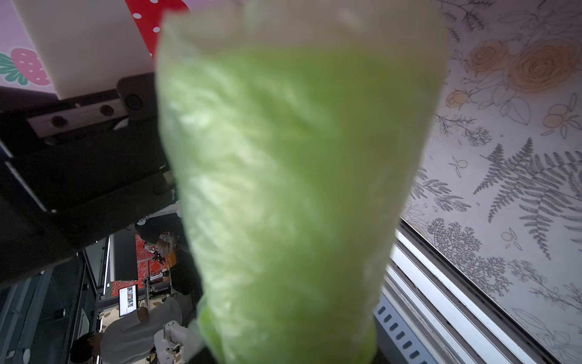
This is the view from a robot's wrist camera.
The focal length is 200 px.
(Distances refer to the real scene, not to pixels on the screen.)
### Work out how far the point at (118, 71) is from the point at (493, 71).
30.2 cm

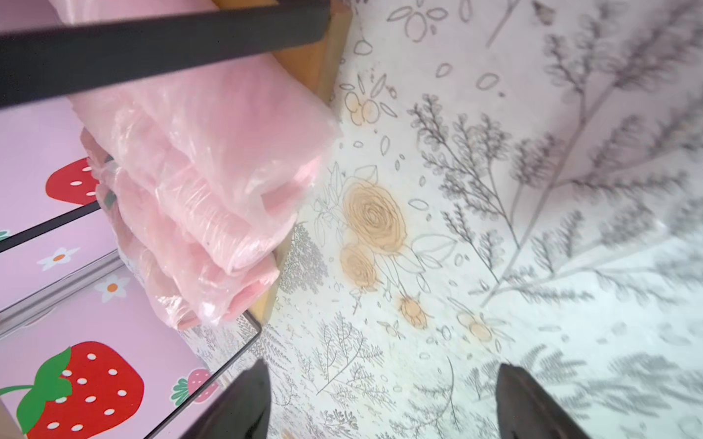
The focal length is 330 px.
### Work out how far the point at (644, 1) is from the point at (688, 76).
2.0 cm

